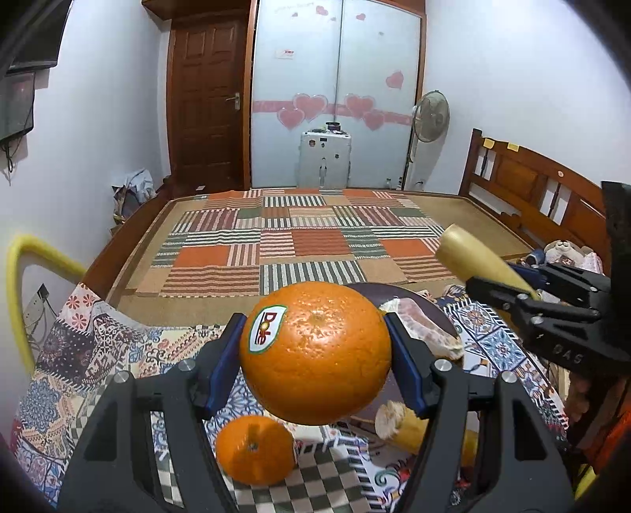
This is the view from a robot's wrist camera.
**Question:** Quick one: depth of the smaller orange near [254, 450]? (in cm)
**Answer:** Roughly 13 cm from the viewpoint.

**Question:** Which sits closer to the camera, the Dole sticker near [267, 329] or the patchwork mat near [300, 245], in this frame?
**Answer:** It's the Dole sticker.

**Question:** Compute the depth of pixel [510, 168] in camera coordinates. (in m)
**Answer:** The depth is 1.05 m.

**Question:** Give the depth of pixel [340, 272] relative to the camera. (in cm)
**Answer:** 69 cm or so.

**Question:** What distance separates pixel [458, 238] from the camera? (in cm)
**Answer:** Close to 17 cm.

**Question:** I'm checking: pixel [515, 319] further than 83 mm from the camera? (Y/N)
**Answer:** Y.

